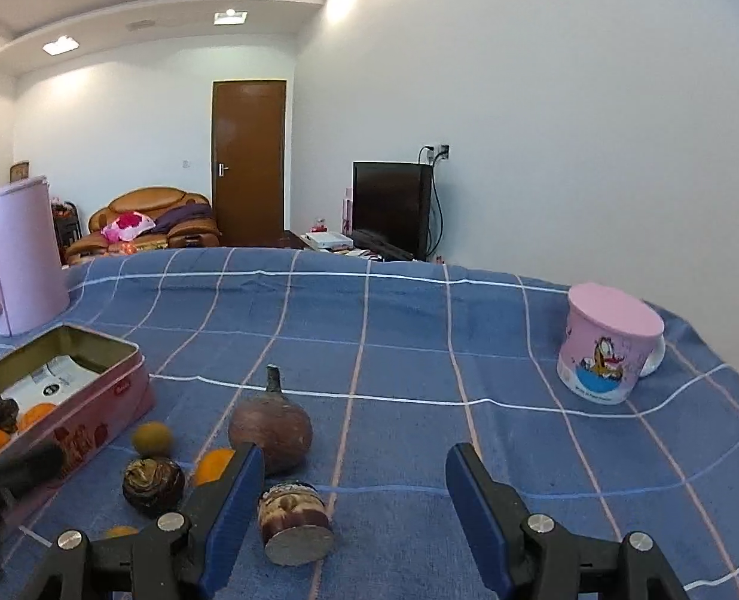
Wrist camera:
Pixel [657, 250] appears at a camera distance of 0.77 metres.
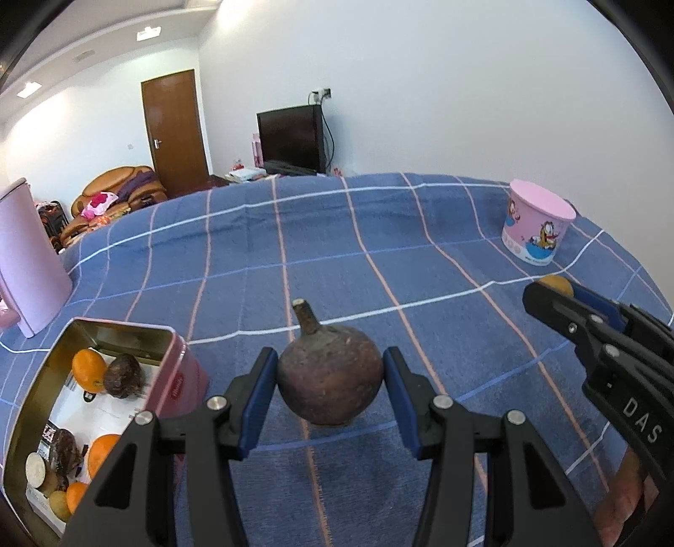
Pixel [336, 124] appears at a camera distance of 1.34 metres.
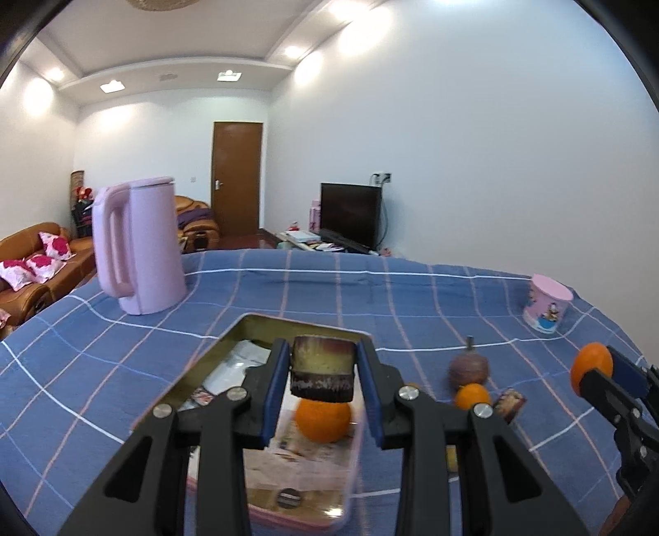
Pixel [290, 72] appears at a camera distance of 2.79 metres.
